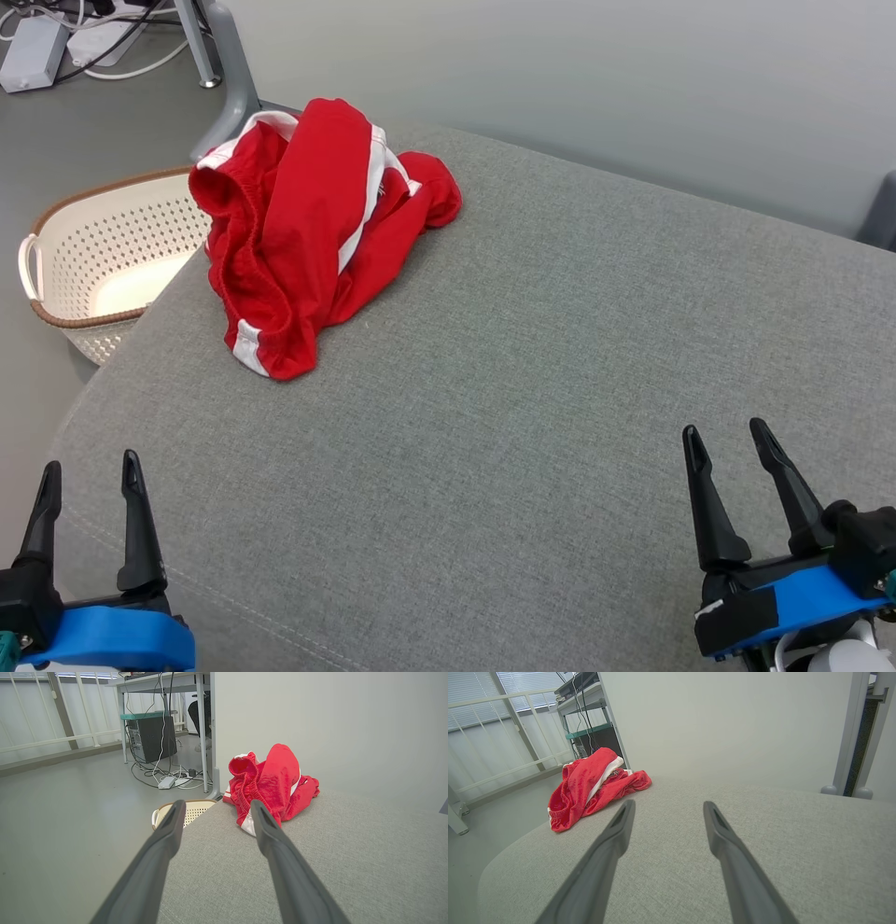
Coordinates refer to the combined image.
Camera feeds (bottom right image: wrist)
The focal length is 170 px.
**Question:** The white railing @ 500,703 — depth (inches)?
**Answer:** 75.8 in

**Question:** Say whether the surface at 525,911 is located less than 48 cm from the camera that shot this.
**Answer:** yes

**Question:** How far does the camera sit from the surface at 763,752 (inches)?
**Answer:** 23.0 in

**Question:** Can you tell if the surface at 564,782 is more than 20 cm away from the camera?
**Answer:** yes

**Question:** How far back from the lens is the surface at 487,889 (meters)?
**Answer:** 0.269 m

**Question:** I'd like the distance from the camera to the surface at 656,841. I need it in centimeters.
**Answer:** 26.0 cm

